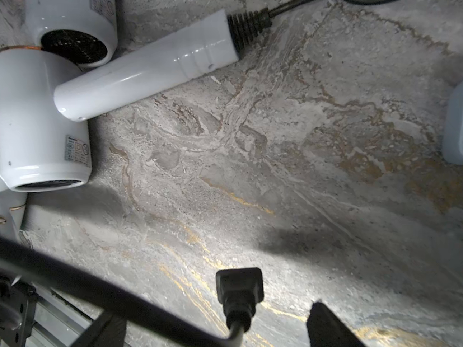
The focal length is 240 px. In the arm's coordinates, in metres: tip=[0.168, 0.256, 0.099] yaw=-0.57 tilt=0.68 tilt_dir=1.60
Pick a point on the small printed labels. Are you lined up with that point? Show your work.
Small printed labels: at (77, 153)
Going straight down, the gripper lands at: (230, 307)
Error right in the picture ≈ -0.181 m
Error up in the picture ≈ 0.085 m
Picture right, in the arm's axes = (cos(yaw), sin(yaw)) = (cos(-0.57), sin(-0.57)) = (0.842, -0.540)
Picture up, in the arm's axes = (-sin(yaw), cos(yaw)) = (0.540, 0.842)
Move = error right × picture right + error up × picture up = -0.181 × (0.842, -0.540) + 0.085 × (0.540, 0.842) = (-0.107, 0.169) m
Goal = tip + move = (0.168, 0.256) + (-0.107, 0.169) = (0.061, 0.425) m
Distance to move = √((-0.107)² + 0.169²) = 0.200 m
Lined up (within 0.02 m)? 0.200 ≥ 0.02, so no
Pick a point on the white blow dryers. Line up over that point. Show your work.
White blow dryers: at (33, 111)
Going straight down, the gripper lands at: (230, 307)
Error right in the picture ≈ -0.201 m
Error up in the picture ≈ 0.117 m
Picture right, in the arm's axes = (cos(yaw), sin(yaw)) = (cos(-0.57), sin(-0.57)) = (0.842, -0.540)
Picture up, in the arm's axes = (-sin(yaw), cos(yaw)) = (0.540, 0.842)
Move = error right × picture right + error up × picture up = -0.201 × (0.842, -0.540) + 0.117 × (0.540, 0.842) = (-0.106, 0.207) m
Goal = tip + move = (0.168, 0.256) + (-0.106, 0.207) = (0.062, 0.463) m
Distance to move = √((-0.106)² + 0.207²) = 0.233 m
Already lined up (within 0.02 m)? 0.233 ≥ 0.02, so no
